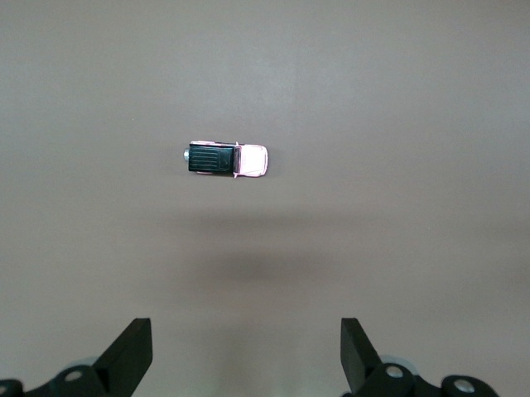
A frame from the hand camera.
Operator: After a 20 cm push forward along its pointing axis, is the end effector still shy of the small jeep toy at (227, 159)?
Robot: Yes
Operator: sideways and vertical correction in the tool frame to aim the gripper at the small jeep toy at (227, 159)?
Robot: Left 5.3 cm / up 9.9 cm
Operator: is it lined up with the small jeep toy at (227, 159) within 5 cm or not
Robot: No
